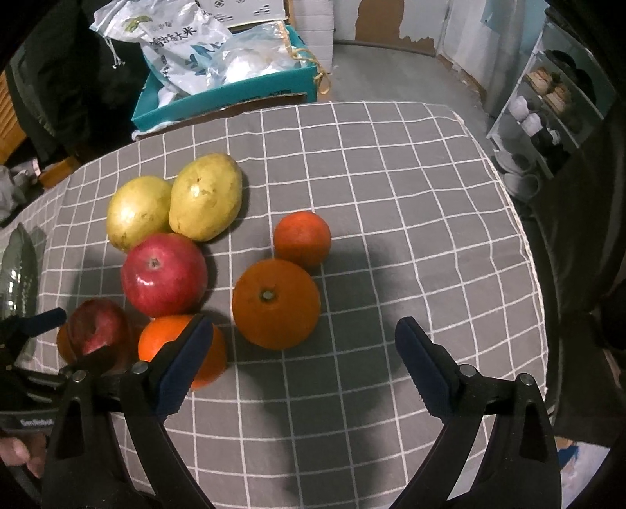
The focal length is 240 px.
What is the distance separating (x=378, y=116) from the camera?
0.776 ft

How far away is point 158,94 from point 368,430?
0.674 m

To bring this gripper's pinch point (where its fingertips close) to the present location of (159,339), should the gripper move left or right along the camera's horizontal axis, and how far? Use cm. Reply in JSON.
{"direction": "left", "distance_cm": 9.4}

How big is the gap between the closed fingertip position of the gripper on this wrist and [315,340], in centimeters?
6.1

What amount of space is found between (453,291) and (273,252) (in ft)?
0.531

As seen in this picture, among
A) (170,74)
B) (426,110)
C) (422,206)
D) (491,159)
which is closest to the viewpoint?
(422,206)

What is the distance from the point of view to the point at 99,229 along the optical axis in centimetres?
21.8

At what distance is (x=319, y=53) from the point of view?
2.524 feet

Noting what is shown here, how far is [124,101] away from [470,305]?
0.778 m

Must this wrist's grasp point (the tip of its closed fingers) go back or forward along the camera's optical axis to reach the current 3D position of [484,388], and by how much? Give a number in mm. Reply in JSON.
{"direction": "back", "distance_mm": 78}

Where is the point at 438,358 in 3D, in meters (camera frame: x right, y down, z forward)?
(0.049, 0.038, 0.071)

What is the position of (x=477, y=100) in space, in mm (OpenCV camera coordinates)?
(951, -831, 853)

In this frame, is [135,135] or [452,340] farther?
[135,135]

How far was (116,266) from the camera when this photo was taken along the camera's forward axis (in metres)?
0.207

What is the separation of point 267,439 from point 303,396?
0.046 m

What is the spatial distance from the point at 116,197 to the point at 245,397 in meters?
0.202

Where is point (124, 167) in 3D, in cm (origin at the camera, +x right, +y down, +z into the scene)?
(-23.0, -11.1, 23.5)

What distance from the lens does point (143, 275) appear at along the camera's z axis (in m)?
0.143

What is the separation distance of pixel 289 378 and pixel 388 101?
312 mm

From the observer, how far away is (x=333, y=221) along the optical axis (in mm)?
216

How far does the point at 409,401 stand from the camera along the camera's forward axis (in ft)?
0.501

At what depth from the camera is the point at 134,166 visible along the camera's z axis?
23.5cm

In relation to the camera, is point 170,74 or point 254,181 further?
point 170,74

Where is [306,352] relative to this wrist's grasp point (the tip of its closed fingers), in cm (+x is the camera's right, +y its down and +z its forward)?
(0.2, 4.0, 4.8)

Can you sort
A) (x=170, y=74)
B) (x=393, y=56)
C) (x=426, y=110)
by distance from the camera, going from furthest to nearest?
(x=393, y=56) > (x=170, y=74) > (x=426, y=110)

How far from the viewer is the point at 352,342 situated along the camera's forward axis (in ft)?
0.583
